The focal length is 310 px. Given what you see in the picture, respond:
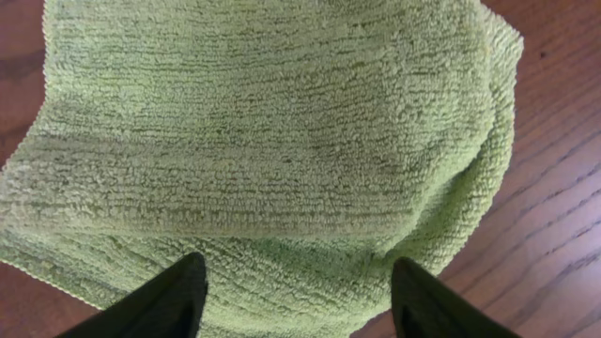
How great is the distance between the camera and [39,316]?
0.132 m

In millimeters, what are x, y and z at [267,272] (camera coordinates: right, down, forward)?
(-12, 43, 123)

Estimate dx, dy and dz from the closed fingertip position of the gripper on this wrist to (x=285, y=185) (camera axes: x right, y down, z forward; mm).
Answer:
(-5, -28, 26)

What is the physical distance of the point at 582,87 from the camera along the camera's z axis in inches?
6.19

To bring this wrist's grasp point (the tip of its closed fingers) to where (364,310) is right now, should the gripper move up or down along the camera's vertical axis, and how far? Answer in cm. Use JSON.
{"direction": "down", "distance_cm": 2.5}

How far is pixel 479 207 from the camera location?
0.129 meters

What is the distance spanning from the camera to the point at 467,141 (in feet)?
0.401

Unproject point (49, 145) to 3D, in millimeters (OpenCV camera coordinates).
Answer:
(-100, -9, 121)

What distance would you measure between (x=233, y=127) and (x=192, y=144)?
1.9 cm

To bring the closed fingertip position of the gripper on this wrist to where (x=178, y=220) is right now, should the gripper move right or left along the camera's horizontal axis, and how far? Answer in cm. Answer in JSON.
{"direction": "left", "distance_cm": 4.5}

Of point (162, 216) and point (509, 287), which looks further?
point (509, 287)

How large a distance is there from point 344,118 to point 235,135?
0.048 meters

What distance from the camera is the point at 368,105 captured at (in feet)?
0.409

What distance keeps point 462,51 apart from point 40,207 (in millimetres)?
170

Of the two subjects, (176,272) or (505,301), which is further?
(505,301)

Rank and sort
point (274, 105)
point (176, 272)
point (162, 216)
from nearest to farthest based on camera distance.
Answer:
point (176, 272) < point (162, 216) < point (274, 105)

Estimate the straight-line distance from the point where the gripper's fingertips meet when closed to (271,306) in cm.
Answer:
3.9

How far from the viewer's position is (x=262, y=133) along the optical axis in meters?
0.134

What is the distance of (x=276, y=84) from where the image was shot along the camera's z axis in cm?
13.9

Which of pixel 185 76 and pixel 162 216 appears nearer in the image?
pixel 162 216

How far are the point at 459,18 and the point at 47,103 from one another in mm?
176

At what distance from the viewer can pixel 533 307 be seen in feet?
0.495

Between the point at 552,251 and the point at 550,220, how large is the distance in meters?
0.016

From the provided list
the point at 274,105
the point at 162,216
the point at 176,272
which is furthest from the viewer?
the point at 274,105

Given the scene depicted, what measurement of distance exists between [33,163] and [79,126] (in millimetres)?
23

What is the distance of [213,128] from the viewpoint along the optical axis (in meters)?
0.135

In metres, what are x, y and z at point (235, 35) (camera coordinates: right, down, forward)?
(-0.029, -0.062, 0.143)
